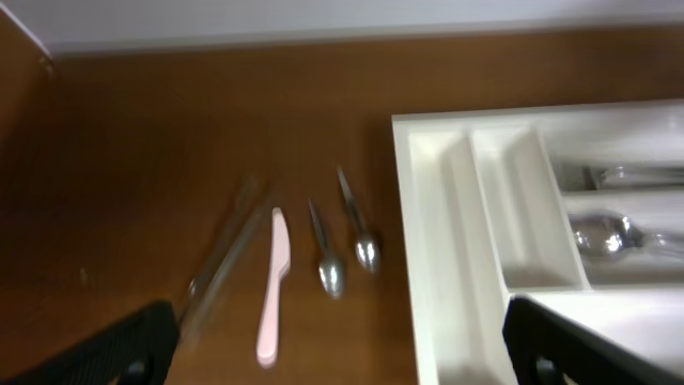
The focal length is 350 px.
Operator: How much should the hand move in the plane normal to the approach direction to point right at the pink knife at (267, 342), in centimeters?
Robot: 8.4 left, 24.7 down
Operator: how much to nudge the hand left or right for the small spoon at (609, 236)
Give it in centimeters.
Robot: 31.4 right
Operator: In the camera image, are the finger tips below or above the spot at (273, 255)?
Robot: below
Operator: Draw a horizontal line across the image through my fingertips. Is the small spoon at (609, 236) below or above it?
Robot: above
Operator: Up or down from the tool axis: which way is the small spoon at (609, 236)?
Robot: down
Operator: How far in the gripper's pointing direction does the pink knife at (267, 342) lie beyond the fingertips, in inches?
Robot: 8.0
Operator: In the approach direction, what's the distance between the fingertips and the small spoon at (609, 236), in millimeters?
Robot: 270
